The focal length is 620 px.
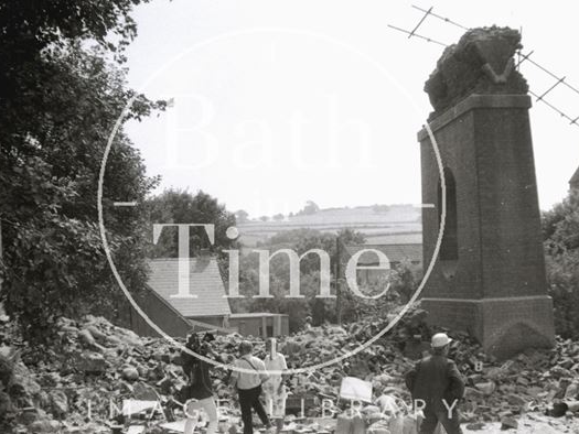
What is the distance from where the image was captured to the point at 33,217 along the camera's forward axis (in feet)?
26.4

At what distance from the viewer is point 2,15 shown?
7.94m

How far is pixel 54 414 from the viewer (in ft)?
34.2

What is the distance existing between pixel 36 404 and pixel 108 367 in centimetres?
298

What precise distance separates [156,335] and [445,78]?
89.0 ft

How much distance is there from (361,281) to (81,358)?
41.3 meters

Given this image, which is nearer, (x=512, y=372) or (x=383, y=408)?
(x=383, y=408)

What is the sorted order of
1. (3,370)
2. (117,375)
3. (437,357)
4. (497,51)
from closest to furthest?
(437,357) → (3,370) → (117,375) → (497,51)

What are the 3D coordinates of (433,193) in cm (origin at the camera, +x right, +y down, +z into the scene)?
(394, -65, 1708)

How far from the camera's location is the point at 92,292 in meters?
21.6

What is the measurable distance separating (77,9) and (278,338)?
11.0 m

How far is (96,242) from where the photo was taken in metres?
9.67

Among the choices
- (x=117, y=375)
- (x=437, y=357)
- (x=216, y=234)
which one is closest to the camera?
(x=437, y=357)

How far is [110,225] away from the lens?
22.9 metres

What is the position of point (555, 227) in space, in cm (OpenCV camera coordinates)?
(1805, 71, 4280)

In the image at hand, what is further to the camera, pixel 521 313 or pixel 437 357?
pixel 521 313

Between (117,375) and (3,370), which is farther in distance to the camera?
(117,375)

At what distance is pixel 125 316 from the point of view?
38.4 meters

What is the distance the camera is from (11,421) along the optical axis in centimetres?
804

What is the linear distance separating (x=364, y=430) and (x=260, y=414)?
4.98 feet

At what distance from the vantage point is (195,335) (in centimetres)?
935

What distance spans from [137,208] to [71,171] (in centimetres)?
552

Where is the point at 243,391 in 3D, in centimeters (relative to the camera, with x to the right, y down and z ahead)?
(-67, 252, 893)
